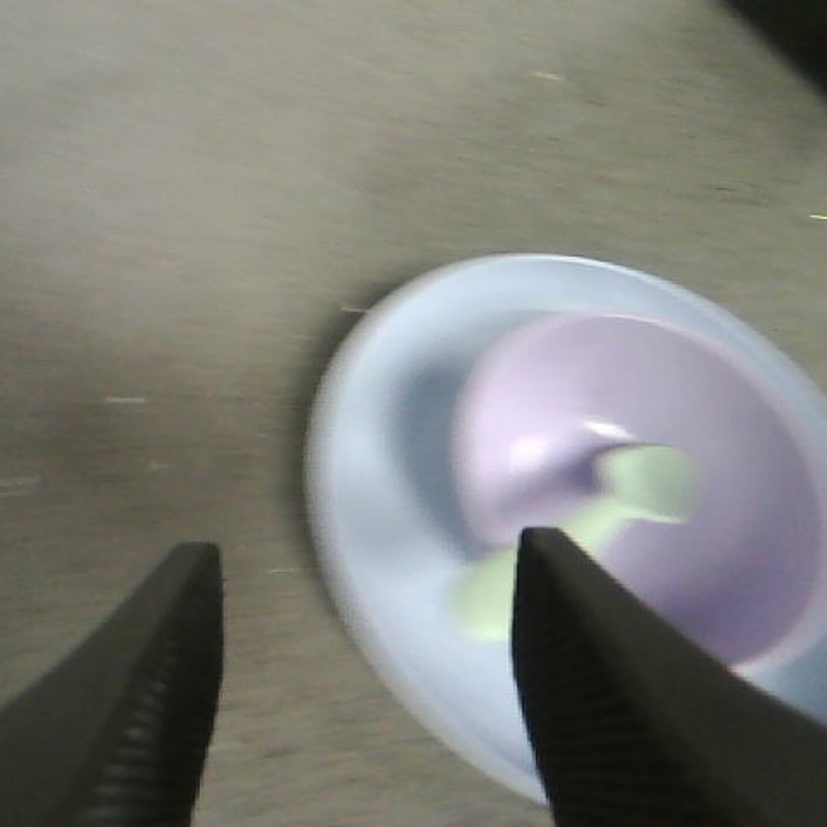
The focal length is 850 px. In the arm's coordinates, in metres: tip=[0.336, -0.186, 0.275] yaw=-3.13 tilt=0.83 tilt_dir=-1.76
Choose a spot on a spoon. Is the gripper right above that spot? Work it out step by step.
Spoon: pixel (648, 483)
Spot straight below the gripper: (232, 696)
Offset right in the picture ≈ 0.160 m
Offset up in the picture ≈ 0.083 m
Picture right, in the arm's axes = (cos(yaw), sin(yaw)) = (cos(-3.13), sin(-3.13)) = (-1.000, -0.012)
Picture up, in the arm's axes = (-sin(yaw), cos(yaw)) = (0.012, -1.000)
Move = offset right × picture right + offset up × picture up = 0.160 × (-1.000, -0.012) + 0.083 × (0.012, -1.000) = (-0.159, -0.085) m
New position = tip + move = (0.336, -0.186) + (-0.159, -0.085) = (0.177, -0.271) m
Length of the move = √((-0.159)² + (-0.085)²) = 0.180 m
Lined up (within 0.02 m)? 0.180 ≥ 0.02, so no
